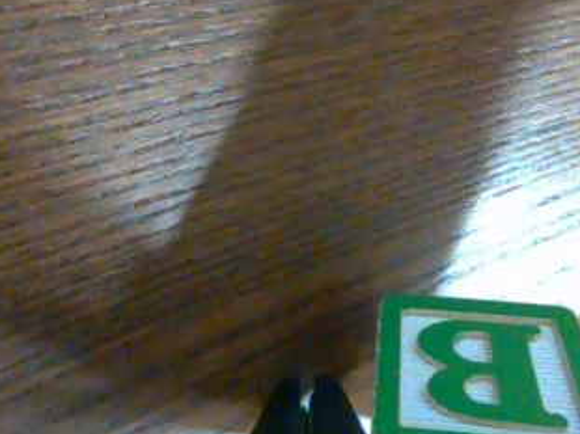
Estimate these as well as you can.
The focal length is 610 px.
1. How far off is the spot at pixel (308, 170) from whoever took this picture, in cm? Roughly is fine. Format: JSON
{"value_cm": 8}
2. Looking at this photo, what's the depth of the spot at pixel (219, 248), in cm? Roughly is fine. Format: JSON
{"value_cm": 8}
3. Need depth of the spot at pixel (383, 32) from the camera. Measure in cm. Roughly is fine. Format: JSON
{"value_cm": 8}
